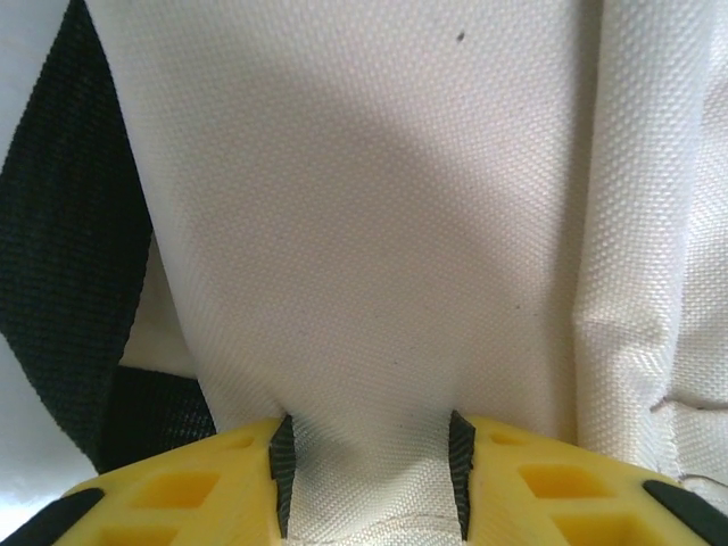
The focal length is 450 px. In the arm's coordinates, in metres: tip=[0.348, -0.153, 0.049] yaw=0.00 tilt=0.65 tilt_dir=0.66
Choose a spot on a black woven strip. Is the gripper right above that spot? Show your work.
Black woven strip: pixel (74, 218)
Where the gripper would land: (373, 436)
Error right in the picture ≈ -0.051 m
Error up in the picture ≈ 0.046 m
Picture right, in the arm's axes = (cos(yaw), sin(yaw)) = (cos(0.00), sin(0.00)) = (1.000, 0.000)
Picture up, in the arm's axes = (-sin(yaw), cos(yaw)) = (0.000, 1.000)
Move = error right × picture right + error up × picture up = -0.051 × (1.000, 0.000) + 0.046 × (0.000, 1.000) = (-0.051, 0.046) m
New position = tip + move = (0.348, -0.153) + (-0.051, 0.046) = (0.297, -0.107) m
Length of the move = √((-0.051)² + 0.046²) = 0.069 m
Lined up (within 0.02 m)? 0.069 ≥ 0.02, so no
